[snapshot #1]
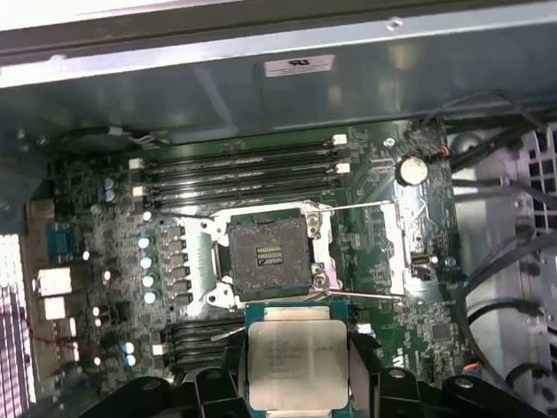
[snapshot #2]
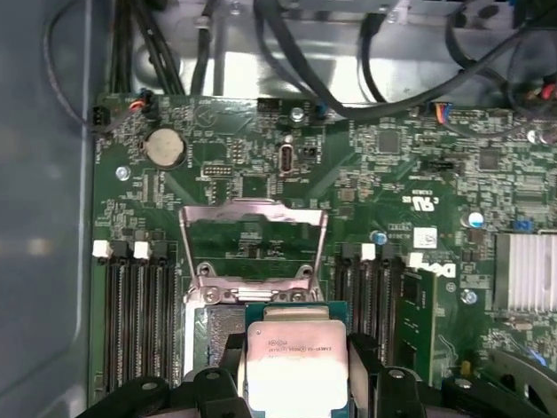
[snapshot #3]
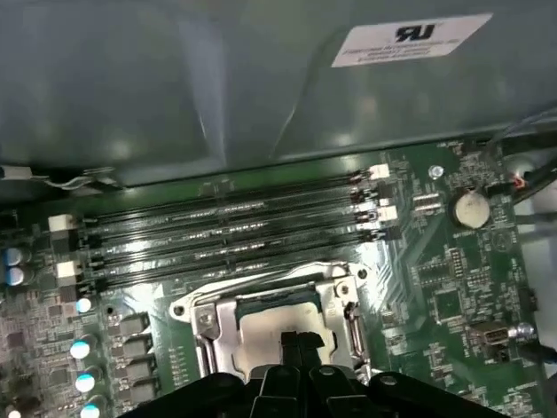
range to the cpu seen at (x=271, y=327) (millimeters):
168
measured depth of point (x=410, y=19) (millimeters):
68
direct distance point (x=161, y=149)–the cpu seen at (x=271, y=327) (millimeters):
95
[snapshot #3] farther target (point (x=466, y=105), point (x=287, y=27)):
point (x=466, y=105)
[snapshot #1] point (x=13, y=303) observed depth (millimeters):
231
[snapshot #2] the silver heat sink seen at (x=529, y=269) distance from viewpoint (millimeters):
189
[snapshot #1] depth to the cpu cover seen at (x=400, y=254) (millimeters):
262
